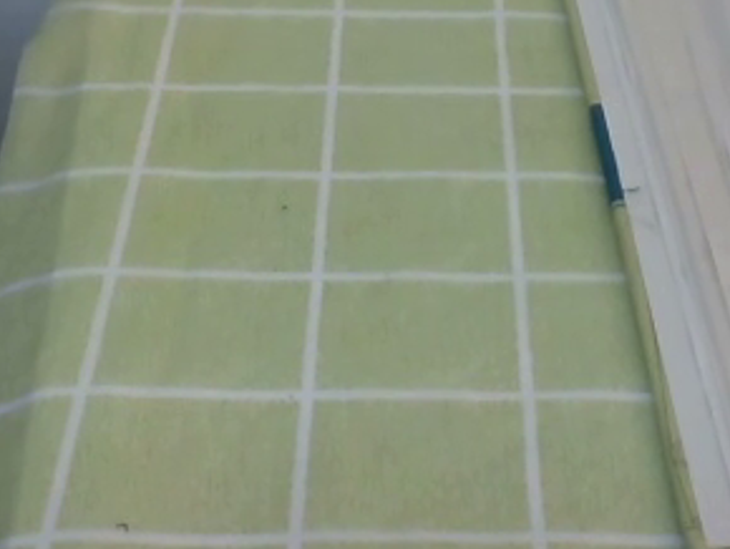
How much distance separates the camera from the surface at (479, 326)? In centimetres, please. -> about 38.2 cm
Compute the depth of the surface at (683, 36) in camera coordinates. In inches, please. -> about 17.9 in
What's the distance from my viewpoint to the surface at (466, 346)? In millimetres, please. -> about 377 mm
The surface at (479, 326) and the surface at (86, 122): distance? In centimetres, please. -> about 13.9 cm
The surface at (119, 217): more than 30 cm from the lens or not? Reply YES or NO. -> YES
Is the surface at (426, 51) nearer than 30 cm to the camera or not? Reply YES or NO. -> NO
